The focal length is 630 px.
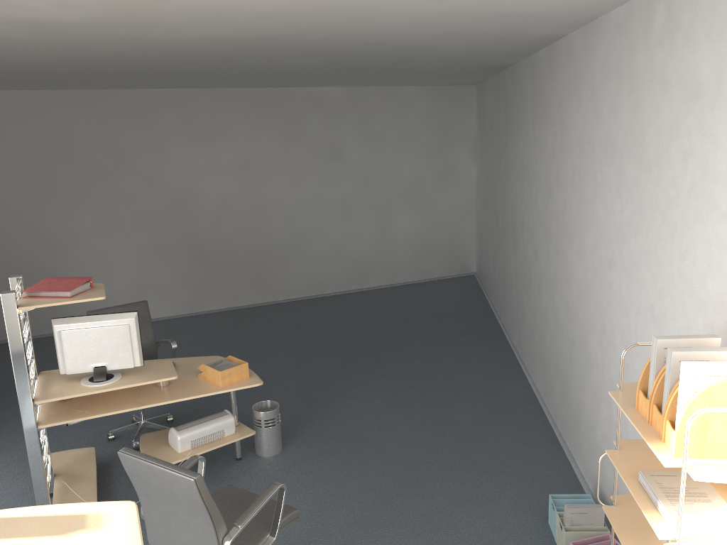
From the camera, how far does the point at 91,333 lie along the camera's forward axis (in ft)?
13.1

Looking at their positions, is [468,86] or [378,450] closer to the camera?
[378,450]

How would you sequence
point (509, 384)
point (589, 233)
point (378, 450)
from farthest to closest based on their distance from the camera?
point (509, 384)
point (378, 450)
point (589, 233)

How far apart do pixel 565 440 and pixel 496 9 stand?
3.14m

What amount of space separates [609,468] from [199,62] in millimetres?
4338

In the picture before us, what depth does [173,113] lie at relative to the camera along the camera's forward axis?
8.05 metres

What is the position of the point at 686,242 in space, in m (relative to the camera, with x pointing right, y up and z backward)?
(1.36, 0.13, -2.66)

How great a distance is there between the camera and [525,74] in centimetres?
594

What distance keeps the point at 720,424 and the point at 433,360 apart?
4.77m

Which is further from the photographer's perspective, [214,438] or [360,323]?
[360,323]

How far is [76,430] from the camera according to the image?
17.5ft

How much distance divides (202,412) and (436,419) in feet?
6.76

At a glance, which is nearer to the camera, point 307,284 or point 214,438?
point 214,438

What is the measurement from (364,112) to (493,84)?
196 centimetres

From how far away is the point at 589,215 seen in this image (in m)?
4.02

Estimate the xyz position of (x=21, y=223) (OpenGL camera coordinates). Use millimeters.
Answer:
(-4124, 595, -7596)

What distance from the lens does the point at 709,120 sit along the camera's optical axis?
2.44m

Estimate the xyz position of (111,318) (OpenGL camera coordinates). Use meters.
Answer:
(-1.61, -0.30, -4.01)

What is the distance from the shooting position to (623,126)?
133 inches

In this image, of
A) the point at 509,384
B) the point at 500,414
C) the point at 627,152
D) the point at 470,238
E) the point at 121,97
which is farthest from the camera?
the point at 470,238

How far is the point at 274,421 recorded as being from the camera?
194 inches

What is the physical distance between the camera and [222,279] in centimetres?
871

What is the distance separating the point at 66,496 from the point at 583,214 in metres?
3.86
